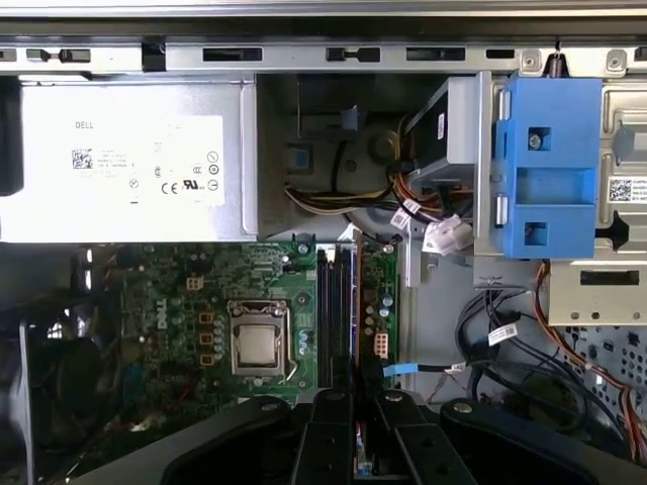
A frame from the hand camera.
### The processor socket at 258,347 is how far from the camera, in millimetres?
I'd estimate 341 millimetres.

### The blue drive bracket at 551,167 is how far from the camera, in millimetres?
I'd estimate 180 millimetres.

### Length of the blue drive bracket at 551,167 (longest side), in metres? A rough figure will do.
Roughly 0.08 metres at its longest.

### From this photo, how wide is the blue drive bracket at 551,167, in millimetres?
The blue drive bracket at 551,167: about 44 millimetres.

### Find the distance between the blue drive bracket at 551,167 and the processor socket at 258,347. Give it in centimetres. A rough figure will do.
The distance is about 26 centimetres.

